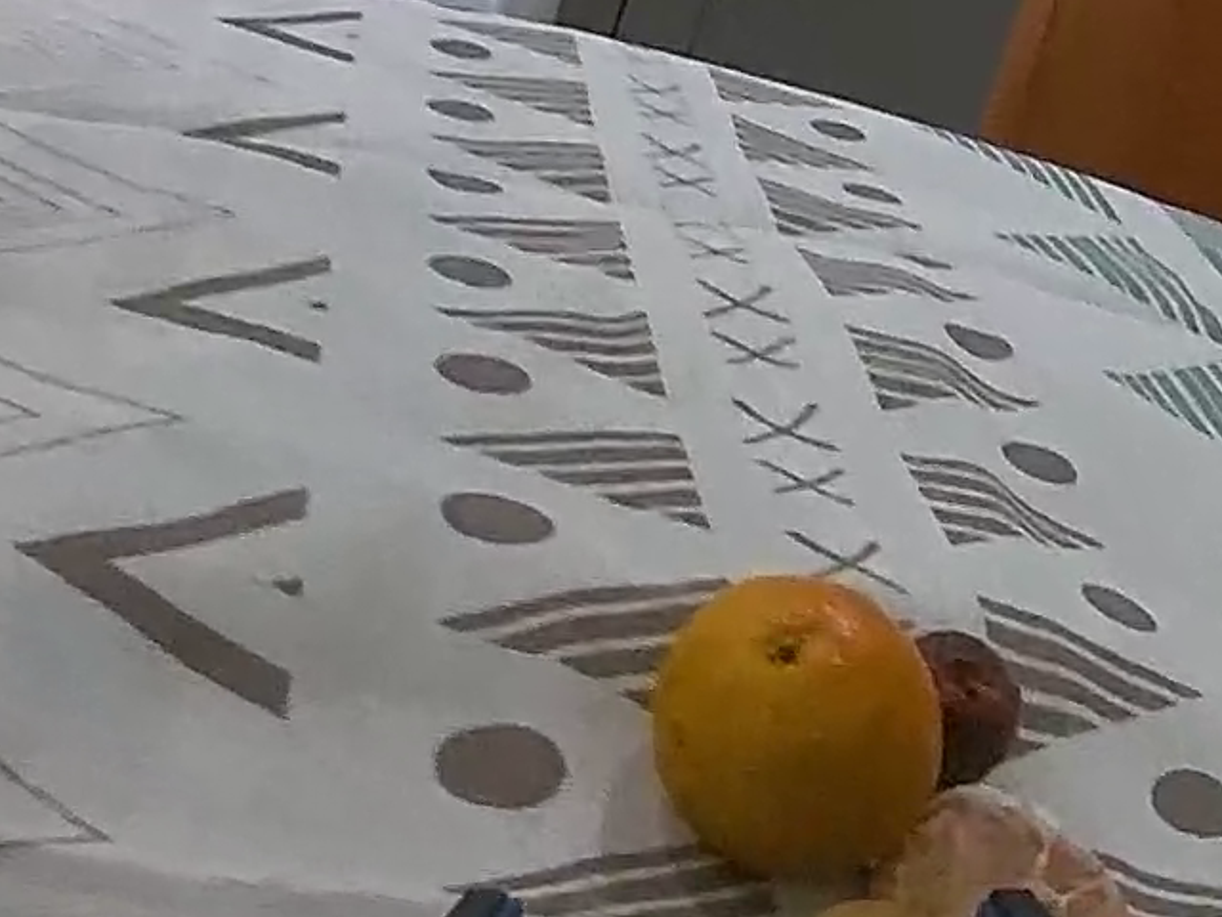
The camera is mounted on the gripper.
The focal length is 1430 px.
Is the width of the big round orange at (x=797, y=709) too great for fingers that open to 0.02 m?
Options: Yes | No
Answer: Yes
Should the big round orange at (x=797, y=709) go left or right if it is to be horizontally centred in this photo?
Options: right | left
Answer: left
